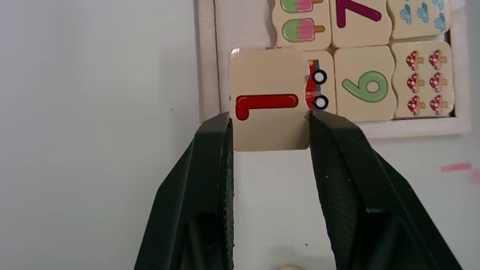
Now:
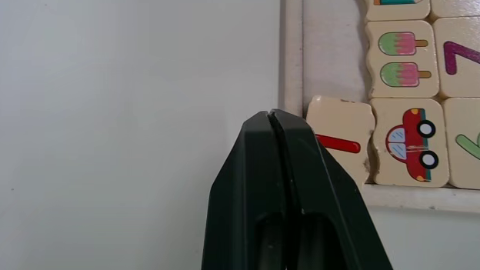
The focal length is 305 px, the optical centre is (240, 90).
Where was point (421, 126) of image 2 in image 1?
[316, 75]
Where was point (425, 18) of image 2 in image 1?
out of view
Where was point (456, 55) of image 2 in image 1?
[346, 10]
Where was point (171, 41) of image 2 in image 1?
[87, 9]
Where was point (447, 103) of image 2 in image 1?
[336, 53]
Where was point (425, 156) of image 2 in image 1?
[317, 100]
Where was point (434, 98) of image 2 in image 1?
[326, 49]
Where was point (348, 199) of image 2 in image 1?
on the gripper
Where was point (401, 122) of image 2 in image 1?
hidden
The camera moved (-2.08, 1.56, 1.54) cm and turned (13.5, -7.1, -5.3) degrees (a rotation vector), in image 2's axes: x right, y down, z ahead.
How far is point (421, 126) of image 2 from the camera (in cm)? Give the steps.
Match in image 1: (316, 75)
Lens distortion: small
Corrected for the turn = (316, 75) rotated by (-13.5, 7.1, 5.3) degrees = (357, 158)
Parallax in x = 357 - 421 = -64 px
Pixels from centre = 357 - 240 = 117 px
Depth = (focal length * move right - pixels from centre * move ahead) / parallax = (305 * (-2.08) - 117 * 1.54) / (-64) = (-634.4 - 180.18) / (-64) = -814.58 / (-64) = 12.7 cm
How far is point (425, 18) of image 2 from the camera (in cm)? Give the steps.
Match in image 1: out of view, so can't triangulate
Depth by eye ~ 13.3 cm
